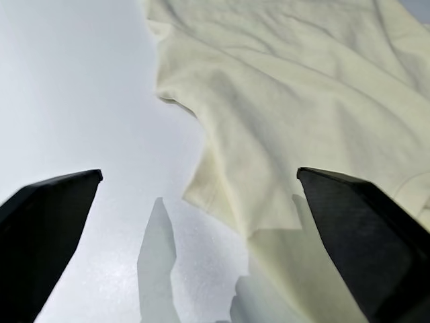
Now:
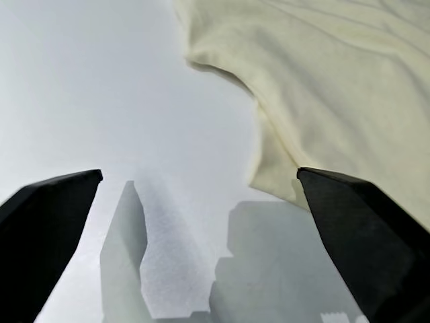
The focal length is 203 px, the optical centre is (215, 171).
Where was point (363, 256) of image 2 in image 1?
on the gripper
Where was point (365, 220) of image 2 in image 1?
on the gripper
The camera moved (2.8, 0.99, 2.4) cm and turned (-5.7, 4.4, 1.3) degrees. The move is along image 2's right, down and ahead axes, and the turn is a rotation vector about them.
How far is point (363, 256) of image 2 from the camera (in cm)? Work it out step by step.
Same point in image 1: it moves with the camera, so can't triangulate
Depth ≈ 6.0 cm
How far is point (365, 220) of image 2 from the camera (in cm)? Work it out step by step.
Same point in image 1: it moves with the camera, so can't triangulate
Depth ≈ 6.0 cm
